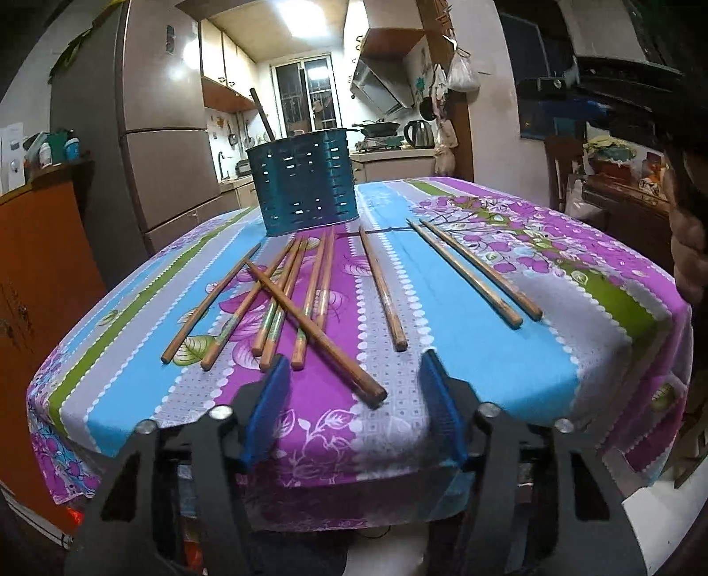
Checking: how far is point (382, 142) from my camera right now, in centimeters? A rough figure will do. 192
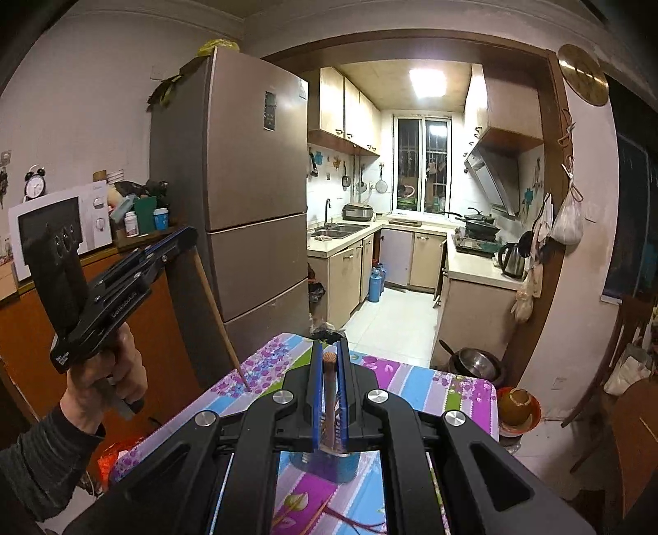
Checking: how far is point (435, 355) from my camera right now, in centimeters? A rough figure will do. 164
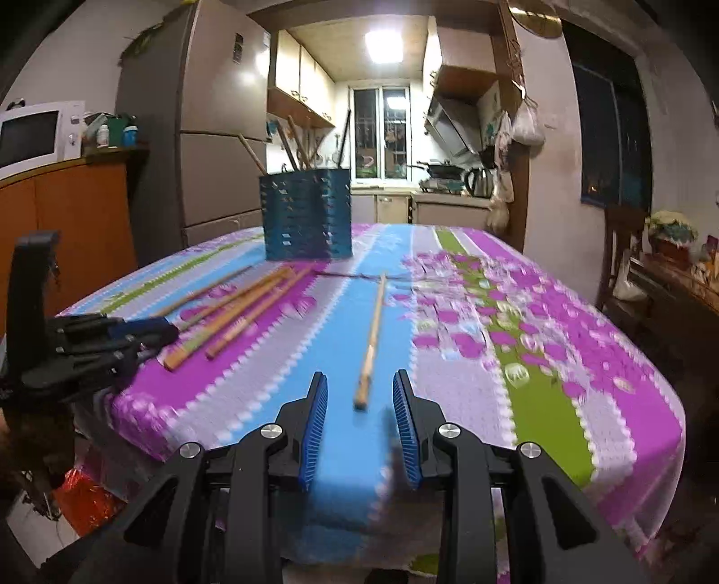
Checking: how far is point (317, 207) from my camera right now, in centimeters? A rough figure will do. 38
